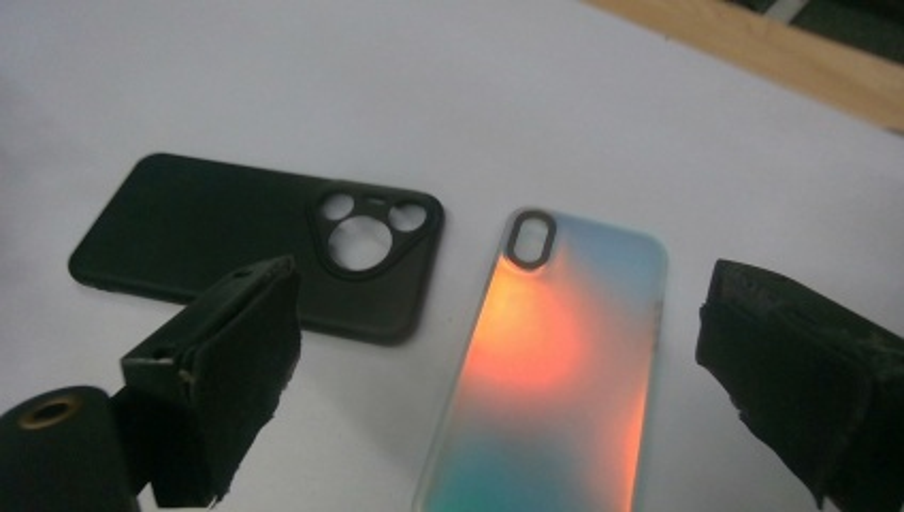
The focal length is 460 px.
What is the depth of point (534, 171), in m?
0.243
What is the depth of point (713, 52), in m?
0.319
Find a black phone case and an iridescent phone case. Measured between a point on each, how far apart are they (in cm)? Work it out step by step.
Black phone case: at (199, 218), depth: about 22.2 cm
Iridescent phone case: at (536, 451), depth: about 17.6 cm
Gap in the image plane: about 17.9 cm
Depth gap = 22.2 - 17.6 = 4.6 cm
Distance = sqrt(gap in the image plane^2 + depth gap^2) = sqrt(17.9^2 + 4.6^2) = 18.5 cm
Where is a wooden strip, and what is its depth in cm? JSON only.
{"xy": [856, 80], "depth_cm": 30.1}
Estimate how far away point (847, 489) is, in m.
0.062
